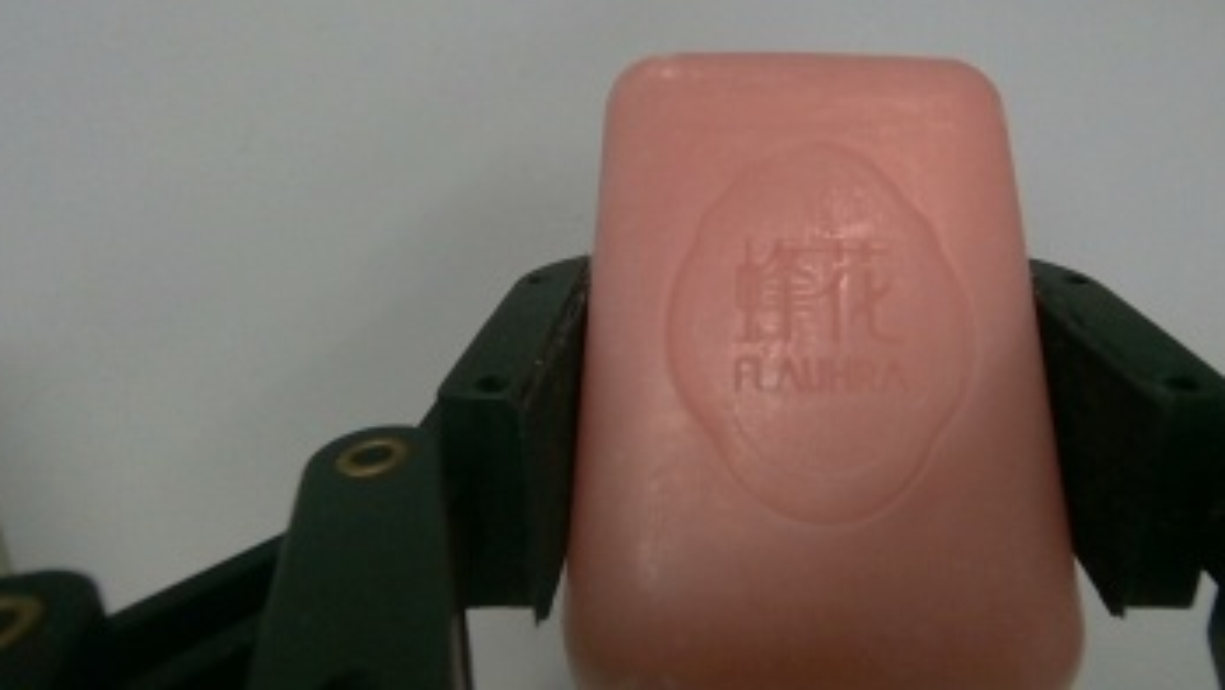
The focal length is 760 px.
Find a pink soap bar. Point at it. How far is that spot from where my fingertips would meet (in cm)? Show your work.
Where the fingertips would meet: at (782, 320), depth ≈ 11.4 cm
Pink soap bar: at (817, 548), depth ≈ 7.2 cm
Ahead = object depth − fingertip depth = 7.2 − 11.4 = -4.2 cm
Right of the fingertips ≈ 0.0 cm
Down from the fingertips ≈ 1.9 cm
Distance = √(ahead² + right² + down²) = √((-4.2)² + 0.0² + 1.9²) = 4.6 cm
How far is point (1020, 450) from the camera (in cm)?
7.7
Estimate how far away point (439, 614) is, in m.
0.050
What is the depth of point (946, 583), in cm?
7.1
